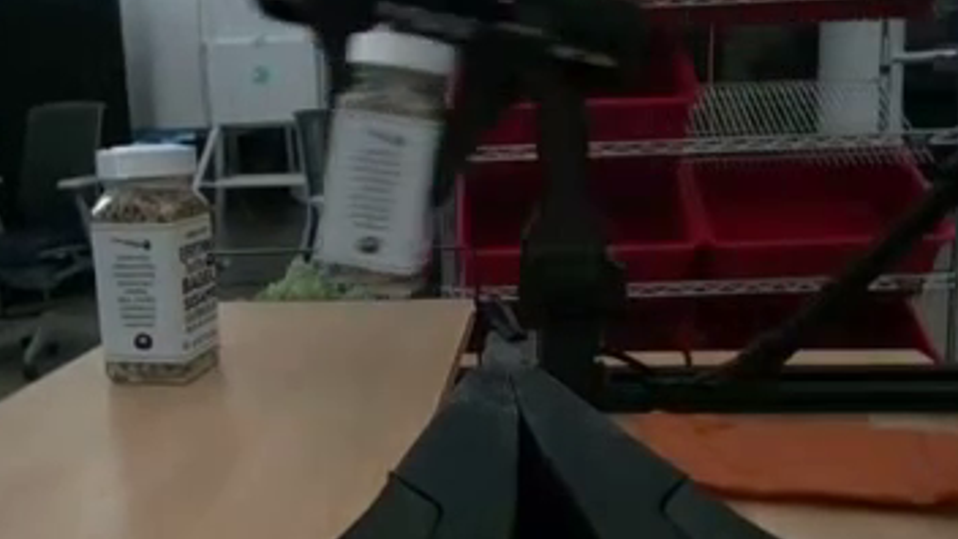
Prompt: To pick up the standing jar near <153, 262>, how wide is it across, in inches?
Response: 2.0 in

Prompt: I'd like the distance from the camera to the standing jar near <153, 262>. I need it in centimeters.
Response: 39.3 cm

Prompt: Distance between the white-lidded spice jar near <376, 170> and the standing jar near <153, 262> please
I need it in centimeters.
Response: 11.3 cm

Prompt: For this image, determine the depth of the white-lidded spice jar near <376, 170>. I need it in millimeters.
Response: 362 mm

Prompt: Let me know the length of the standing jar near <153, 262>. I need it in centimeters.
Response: 10.6 cm

